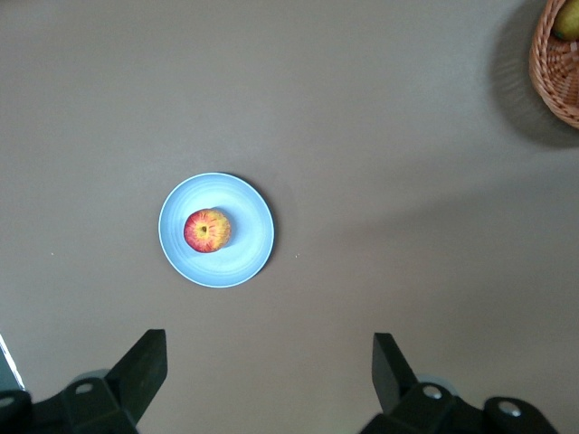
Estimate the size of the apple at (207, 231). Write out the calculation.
True size ≈ 7.3 cm
Opposite edges: (184, 231), (230, 231)
Size in the image = 230 − 184 = 46 px
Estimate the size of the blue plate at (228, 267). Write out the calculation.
True size ≈ 19.8 cm
Opposite edges: (158, 230), (273, 230)
Size in the image = 273 − 158 = 115 px
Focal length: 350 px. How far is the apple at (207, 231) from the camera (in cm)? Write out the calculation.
Depth = focal length × true size / size in the image = 350 × 7.3 / 46 = 55.5 cm
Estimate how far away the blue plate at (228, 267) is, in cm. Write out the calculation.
Depth = focal length × true size / size in the image = 350 × 19.8 / 115 = 60.3 cm
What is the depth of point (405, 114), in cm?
56.7
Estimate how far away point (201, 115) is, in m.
0.588
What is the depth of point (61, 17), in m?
0.574
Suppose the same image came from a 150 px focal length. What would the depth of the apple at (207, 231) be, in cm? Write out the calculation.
Depth = focal length × true size / size in the image = 150 × 7.3 / 46 = 23.8 cm
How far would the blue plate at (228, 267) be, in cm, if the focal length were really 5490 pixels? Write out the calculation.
Depth = focal length × true size / size in the image = 5490 × 19.8 / 115 = 945.2 cm
